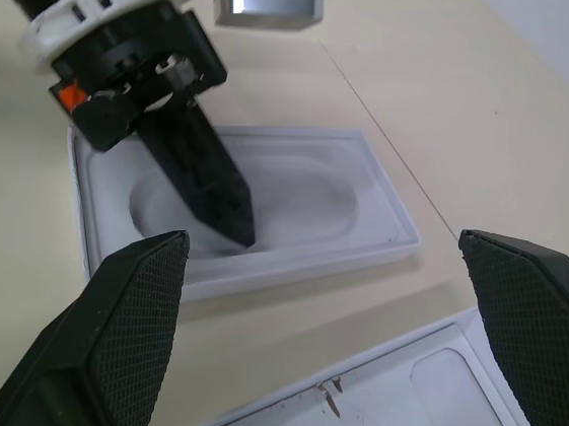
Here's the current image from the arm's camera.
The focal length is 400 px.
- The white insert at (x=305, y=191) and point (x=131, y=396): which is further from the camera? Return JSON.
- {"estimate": "white insert at (x=305, y=191)"}
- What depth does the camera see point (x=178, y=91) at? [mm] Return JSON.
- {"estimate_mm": 160}
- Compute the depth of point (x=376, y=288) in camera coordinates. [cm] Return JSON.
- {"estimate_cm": 22.2}
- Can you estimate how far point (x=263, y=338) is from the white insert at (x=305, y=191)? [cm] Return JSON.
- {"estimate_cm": 9.6}
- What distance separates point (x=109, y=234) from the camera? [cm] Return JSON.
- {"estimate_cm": 18.3}
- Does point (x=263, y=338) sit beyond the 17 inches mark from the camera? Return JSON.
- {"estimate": false}
